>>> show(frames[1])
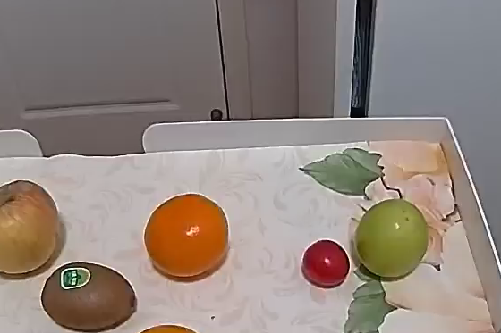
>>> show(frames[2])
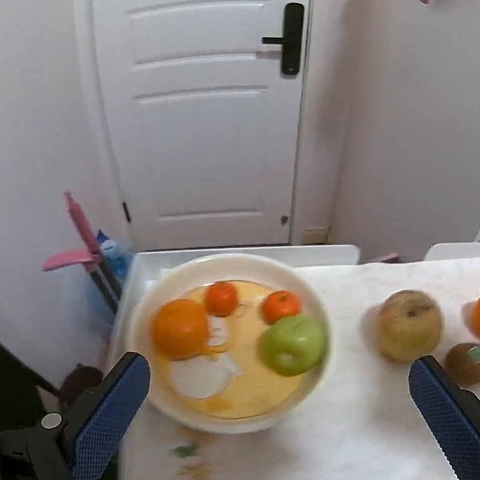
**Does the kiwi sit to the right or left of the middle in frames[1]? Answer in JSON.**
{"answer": "left"}

